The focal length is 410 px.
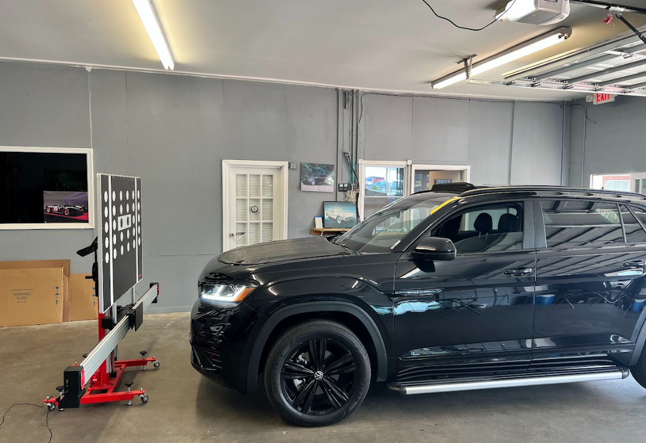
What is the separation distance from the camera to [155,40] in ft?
13.2

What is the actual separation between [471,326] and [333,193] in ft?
12.5

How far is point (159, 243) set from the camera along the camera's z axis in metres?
5.75

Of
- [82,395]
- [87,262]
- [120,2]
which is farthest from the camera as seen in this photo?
[87,262]

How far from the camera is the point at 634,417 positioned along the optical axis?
3.08 meters

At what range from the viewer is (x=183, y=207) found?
5.81m

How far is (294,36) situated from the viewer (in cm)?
429

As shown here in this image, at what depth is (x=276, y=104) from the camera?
6074mm

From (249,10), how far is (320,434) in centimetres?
355

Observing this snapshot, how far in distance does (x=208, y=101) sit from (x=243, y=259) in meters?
3.50

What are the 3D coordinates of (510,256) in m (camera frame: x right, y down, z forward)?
(1.40, 0.26, 3.04)

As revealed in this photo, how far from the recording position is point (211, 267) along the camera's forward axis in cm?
320

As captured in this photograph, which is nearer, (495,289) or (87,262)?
(495,289)

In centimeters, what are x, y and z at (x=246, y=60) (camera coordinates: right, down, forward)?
(-95, -201, 509)

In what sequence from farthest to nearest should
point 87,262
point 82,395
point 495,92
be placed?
point 495,92, point 87,262, point 82,395

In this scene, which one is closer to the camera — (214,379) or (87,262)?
(214,379)

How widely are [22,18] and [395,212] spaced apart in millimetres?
3982

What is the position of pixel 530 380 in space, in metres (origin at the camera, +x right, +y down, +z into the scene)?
(1.53, 1.17, 3.01)

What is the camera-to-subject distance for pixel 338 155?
642 centimetres

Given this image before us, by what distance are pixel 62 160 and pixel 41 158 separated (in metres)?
0.24

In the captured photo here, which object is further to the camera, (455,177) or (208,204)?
(455,177)

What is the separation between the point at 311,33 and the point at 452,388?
3531 mm

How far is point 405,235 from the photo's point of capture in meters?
3.06
